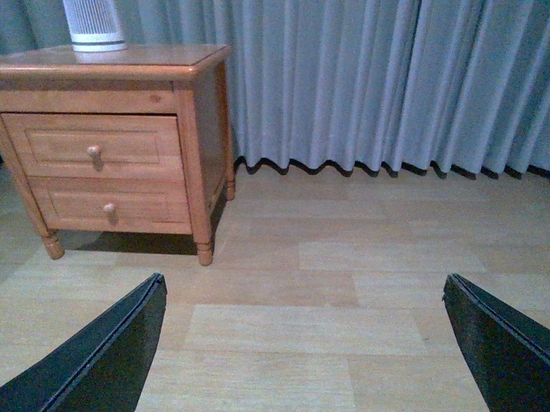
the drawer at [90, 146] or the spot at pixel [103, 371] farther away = drawer at [90, 146]
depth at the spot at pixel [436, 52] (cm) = 95.9
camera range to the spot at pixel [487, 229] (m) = 1.068
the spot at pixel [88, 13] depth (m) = 0.767
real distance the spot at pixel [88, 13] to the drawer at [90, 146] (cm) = 31.7
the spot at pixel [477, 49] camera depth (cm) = 93.3
